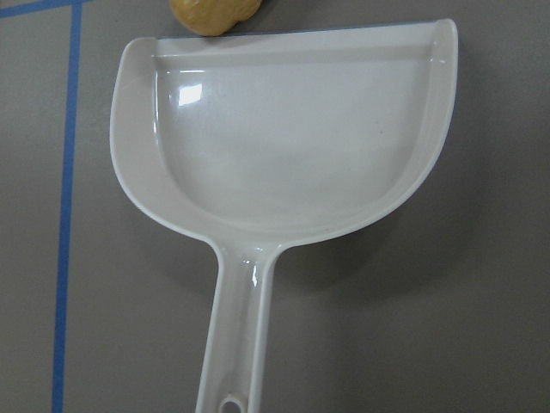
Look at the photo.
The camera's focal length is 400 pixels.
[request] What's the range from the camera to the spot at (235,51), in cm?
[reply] ~31.2 cm
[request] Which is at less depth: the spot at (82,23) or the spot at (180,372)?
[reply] the spot at (180,372)
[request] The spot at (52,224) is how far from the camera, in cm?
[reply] ~33.3 cm
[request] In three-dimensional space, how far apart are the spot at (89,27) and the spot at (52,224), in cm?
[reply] ~17.4 cm
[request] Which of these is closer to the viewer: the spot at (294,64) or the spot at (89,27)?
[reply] the spot at (294,64)
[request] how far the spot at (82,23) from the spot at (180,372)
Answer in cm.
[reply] ~30.6 cm
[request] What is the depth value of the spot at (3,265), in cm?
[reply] ~33.9 cm
